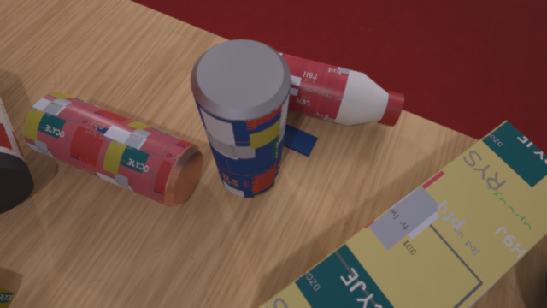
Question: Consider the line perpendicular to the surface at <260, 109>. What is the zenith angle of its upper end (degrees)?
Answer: 45

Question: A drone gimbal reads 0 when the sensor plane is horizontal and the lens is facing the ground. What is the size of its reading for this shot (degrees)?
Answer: 25

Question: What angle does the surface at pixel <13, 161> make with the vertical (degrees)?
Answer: 14

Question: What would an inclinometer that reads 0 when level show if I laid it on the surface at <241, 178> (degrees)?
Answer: 90

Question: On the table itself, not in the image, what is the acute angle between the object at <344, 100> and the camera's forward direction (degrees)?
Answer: 77

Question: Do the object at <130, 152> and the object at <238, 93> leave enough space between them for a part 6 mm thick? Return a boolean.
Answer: True

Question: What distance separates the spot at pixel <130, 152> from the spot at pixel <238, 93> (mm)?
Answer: 117

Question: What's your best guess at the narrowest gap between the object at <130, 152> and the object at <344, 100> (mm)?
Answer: 69

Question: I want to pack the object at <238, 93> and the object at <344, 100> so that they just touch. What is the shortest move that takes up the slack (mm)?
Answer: 35

